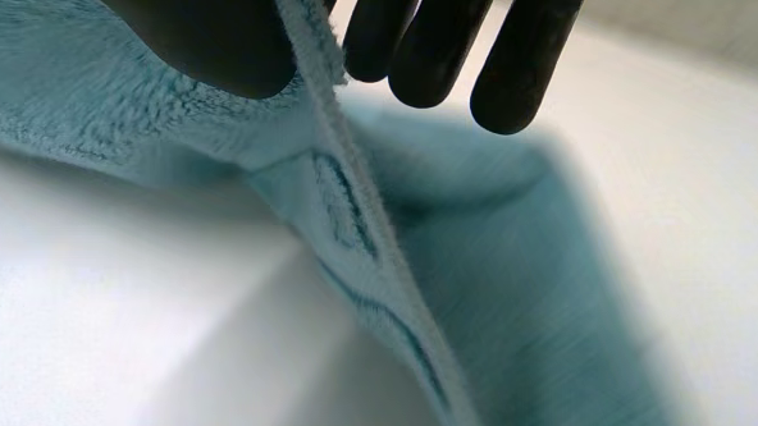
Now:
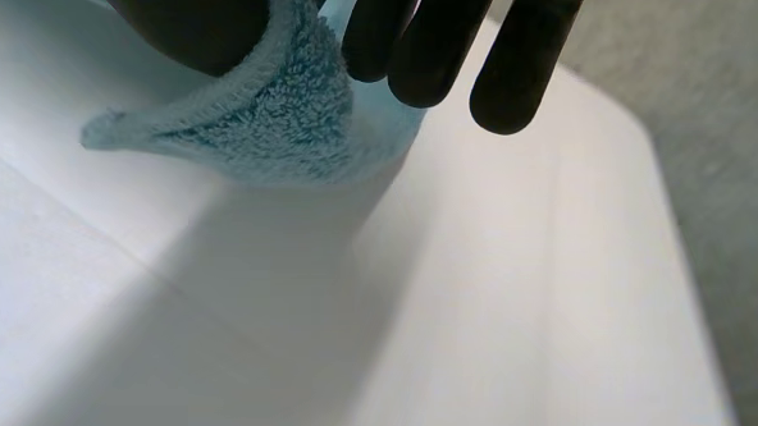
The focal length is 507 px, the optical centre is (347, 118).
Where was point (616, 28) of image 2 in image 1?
out of view
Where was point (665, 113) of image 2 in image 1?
out of view
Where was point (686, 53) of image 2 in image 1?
out of view
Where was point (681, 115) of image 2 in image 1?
out of view
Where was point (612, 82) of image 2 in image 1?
out of view
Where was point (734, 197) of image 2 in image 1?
out of view
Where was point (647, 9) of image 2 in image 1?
out of view
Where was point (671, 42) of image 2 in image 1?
out of view
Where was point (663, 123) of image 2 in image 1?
out of view
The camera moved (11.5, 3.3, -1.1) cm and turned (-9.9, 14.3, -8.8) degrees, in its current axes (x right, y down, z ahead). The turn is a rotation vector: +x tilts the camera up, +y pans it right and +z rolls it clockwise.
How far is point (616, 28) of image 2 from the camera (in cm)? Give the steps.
Same point in image 1: out of view, so can't triangulate
Depth by eye ≈ 59.7 cm
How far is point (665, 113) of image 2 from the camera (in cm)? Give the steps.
Same point in image 1: out of view, so can't triangulate
Depth by eye ≈ 62.0 cm
